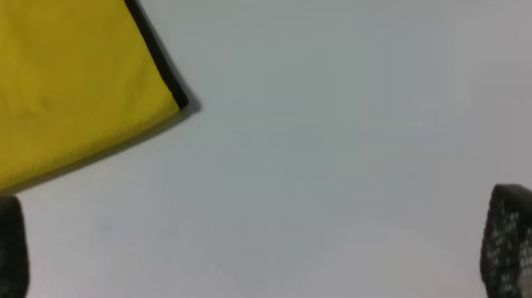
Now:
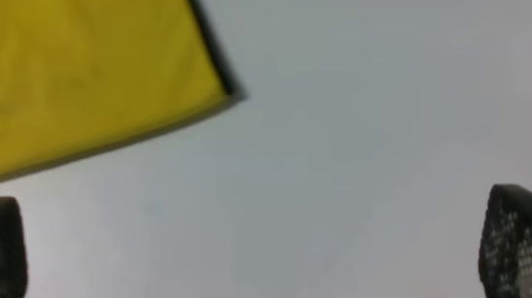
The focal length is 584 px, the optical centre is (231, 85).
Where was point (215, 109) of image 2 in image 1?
[170, 122]
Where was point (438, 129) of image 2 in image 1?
[394, 117]
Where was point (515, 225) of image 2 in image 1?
on the gripper
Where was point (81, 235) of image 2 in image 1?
[33, 260]
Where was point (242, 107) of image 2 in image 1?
[197, 118]
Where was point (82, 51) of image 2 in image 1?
[33, 82]
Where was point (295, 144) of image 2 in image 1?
[253, 146]
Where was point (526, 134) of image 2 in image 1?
[482, 113]
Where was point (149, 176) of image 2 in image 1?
[104, 193]
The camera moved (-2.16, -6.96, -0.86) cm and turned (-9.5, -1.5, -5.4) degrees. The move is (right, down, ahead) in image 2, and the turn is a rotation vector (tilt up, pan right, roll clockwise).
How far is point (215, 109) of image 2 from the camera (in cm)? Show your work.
In image 1: (170, 122)
Lens distortion: small
With the camera's turn undone = (170, 122) rotated by (9.5, 1.5, 5.4) degrees = (187, 20)
Shift in y = 20 − 109 = -89 px
Pixels from centre = 20 − 85 = -65 px
Depth = (focal length × move down − pixels from centre × move ahead) / shift = (584 × (-6.96) − (-65) × (-0.86)) / (-89) = (-4064.64 − 55.9) / (-89) = -4120.54 / (-89) = 46.3 cm
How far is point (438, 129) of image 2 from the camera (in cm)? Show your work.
In image 1: (394, 117)
Lens distortion: small
With the camera's turn undone = (394, 117) rotated by (9.5, 1.5, 5.4) degrees = (412, 36)
Shift in y = 36 − 129 = -93 px
Pixels from centre = 36 − 85 = -49 px
Depth = (focal length × move down − pixels from centre × move ahead) / shift = (584 × (-6.96) − (-49) × (-0.86)) / (-93) = (-4064.64 − 42.14) / (-93) = -4106.78 / (-93) = 44.2 cm
